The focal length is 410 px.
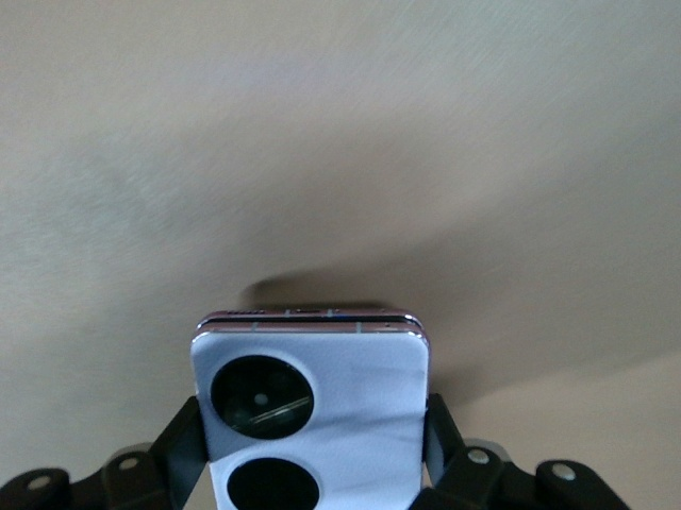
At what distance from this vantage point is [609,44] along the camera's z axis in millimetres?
118

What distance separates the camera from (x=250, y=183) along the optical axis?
0.452ft

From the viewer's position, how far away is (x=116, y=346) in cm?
16.3

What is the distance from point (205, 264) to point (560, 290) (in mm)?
127

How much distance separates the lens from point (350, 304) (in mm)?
151

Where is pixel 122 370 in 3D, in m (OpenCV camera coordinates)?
(-0.090, 0.046, 0.167)

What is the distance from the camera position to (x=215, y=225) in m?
0.143

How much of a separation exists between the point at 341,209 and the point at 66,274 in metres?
0.106

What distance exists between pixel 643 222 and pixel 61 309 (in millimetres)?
213

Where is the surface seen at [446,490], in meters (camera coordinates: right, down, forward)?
(0.023, 0.051, 0.090)

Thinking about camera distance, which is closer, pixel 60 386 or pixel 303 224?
pixel 303 224

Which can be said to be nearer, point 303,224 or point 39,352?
point 303,224

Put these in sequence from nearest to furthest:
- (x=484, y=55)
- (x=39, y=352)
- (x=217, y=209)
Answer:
1. (x=484, y=55)
2. (x=217, y=209)
3. (x=39, y=352)

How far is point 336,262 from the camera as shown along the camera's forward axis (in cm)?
14.6

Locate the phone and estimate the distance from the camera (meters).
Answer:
(311, 409), 0.130 meters

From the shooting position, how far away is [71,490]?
10.3 cm

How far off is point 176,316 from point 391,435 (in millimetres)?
90

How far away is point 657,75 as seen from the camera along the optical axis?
12.1cm
